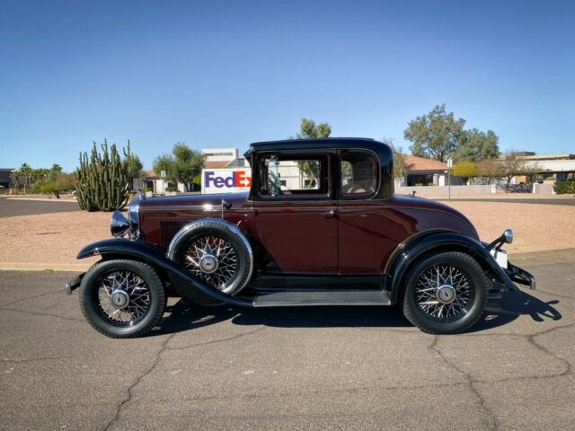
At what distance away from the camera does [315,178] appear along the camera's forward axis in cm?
441

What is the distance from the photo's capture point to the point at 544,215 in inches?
579

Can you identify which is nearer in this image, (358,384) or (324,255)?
(358,384)

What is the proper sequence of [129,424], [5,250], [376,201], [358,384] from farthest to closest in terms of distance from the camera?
[5,250], [376,201], [358,384], [129,424]

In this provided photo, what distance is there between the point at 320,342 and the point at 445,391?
1218mm

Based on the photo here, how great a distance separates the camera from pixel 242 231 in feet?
13.6

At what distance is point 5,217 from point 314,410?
18816 mm

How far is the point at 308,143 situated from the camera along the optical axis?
4211 mm

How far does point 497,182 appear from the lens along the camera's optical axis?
46094 mm

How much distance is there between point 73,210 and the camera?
69.7 ft

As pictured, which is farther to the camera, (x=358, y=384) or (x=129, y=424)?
(x=358, y=384)

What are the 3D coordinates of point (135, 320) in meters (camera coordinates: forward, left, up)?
(3.89, 1.44, -0.99)

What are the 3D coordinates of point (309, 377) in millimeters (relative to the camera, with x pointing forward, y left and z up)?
(3061, -164, -1211)

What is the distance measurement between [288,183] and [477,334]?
238 centimetres

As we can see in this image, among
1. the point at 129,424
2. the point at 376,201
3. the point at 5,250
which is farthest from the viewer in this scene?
the point at 5,250

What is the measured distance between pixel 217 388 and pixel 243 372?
0.30 meters

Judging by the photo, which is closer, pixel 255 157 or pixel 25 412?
pixel 25 412

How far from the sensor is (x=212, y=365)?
10.7 ft

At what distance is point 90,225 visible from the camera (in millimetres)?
13234

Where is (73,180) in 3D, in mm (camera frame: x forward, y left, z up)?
(46156, 24134, 3997)

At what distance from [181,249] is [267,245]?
845 millimetres

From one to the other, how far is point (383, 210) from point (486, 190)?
133 ft

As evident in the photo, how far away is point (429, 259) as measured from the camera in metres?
3.86
